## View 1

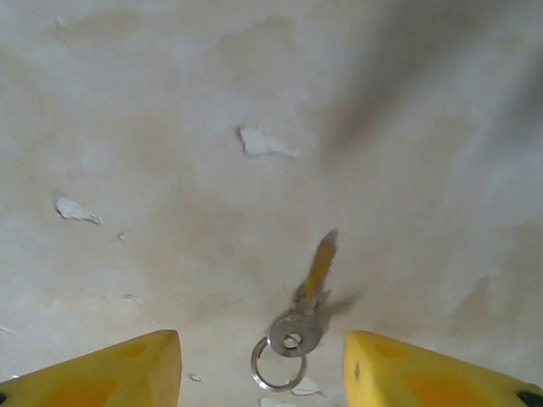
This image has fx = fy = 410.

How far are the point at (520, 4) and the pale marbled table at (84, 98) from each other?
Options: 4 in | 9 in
4 in
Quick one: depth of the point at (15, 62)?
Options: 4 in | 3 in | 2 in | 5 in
4 in
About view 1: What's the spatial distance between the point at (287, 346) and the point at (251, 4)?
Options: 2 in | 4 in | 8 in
4 in
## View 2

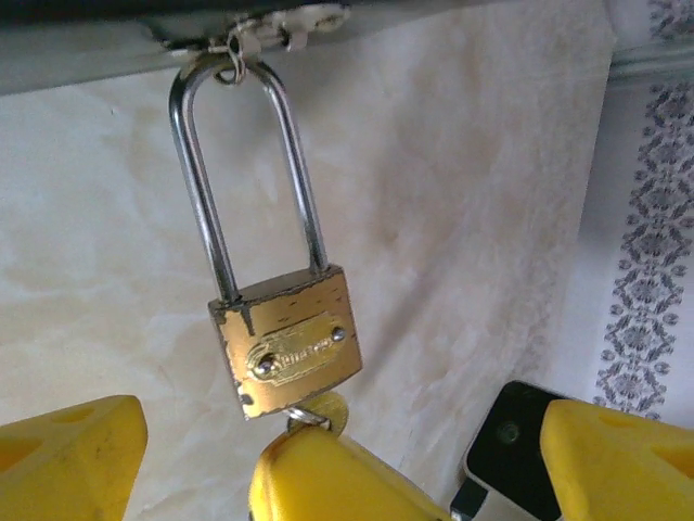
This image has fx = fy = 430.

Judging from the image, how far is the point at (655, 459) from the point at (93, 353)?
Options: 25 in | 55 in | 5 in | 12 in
5 in
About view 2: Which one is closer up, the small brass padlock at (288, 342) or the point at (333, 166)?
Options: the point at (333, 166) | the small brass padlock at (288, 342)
the small brass padlock at (288, 342)
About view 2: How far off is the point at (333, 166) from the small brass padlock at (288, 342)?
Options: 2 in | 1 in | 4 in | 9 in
4 in
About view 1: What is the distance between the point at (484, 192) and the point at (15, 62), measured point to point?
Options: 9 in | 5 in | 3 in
5 in
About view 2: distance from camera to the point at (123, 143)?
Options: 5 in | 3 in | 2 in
5 in
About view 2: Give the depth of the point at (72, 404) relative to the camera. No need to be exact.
5 in.
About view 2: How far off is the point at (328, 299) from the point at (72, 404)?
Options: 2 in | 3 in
3 in
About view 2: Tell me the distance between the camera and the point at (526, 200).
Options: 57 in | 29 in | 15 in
15 in
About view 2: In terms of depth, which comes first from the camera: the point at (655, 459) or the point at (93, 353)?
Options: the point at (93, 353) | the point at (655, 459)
the point at (655, 459)
